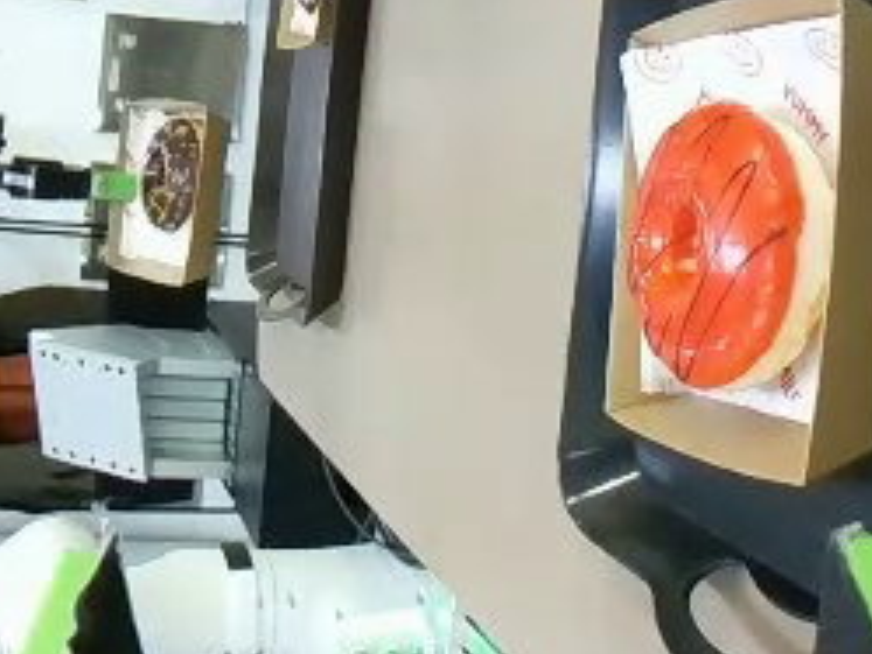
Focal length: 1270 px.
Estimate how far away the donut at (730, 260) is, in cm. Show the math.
Physical size ≈ 8.9 cm
Edges: (730, 103), (730, 386)
Size in the image = 386 - 103 = 283 px
Distance from the camera = focal length * physical size / size in the image = 1270 * 8.9 / 283 = 39.9 cm
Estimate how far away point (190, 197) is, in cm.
102.3
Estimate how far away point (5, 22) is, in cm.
423.3
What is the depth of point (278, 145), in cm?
119.3
